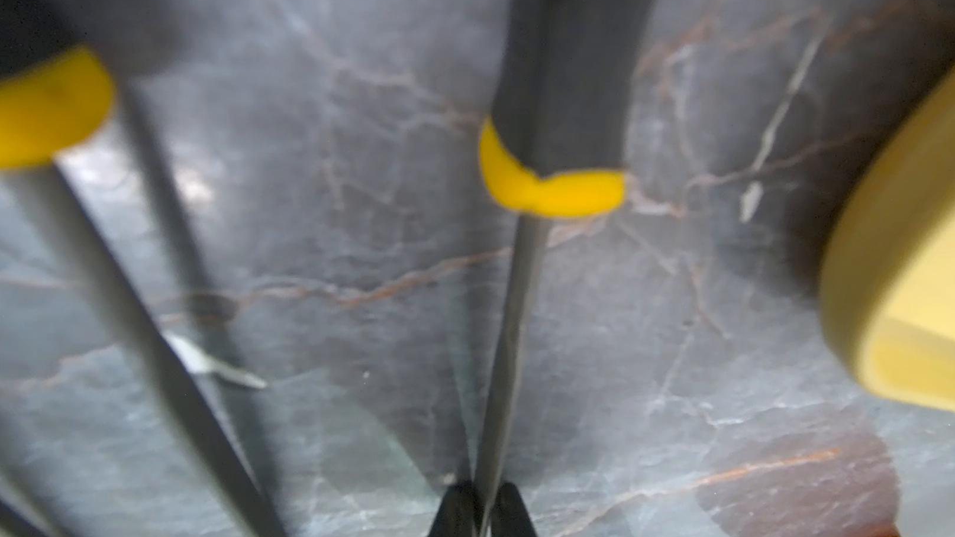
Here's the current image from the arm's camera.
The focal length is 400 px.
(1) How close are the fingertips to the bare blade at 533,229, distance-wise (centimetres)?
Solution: 7.1 centimetres.
